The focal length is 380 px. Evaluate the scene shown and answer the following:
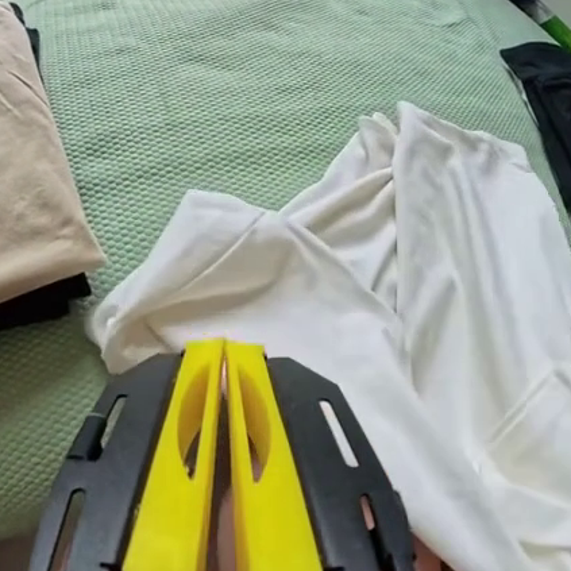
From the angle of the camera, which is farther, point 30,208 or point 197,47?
point 197,47

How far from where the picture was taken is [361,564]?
58 millimetres

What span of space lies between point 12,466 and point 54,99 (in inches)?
12.79

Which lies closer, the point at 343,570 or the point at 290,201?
the point at 343,570

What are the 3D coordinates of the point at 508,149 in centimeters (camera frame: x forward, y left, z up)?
(41.9, -27.4, 17.6)

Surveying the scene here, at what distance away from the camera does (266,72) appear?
38.3 cm

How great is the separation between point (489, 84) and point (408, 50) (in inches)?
5.34

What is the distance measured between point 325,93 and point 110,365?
34.3 centimetres

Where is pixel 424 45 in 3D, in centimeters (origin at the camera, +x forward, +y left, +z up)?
(48.9, -20.8, 35.6)

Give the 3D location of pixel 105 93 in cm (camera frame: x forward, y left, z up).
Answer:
(31.7, 16.2, 19.1)

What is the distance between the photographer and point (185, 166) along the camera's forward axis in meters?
0.307

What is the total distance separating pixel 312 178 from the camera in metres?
0.335

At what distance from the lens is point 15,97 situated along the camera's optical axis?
0.224m

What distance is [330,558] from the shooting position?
0.058 metres

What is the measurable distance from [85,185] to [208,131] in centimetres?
11.7

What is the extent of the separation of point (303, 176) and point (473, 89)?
33.6cm

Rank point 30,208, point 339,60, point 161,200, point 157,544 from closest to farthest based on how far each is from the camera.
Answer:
1. point 157,544
2. point 30,208
3. point 161,200
4. point 339,60

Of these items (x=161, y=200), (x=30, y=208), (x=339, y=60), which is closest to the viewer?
(x=30, y=208)

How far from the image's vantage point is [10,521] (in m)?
0.194

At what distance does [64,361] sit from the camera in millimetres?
228

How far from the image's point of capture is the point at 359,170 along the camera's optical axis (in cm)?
34.3

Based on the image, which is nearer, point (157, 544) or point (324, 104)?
point (157, 544)

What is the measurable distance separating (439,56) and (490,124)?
0.132 metres
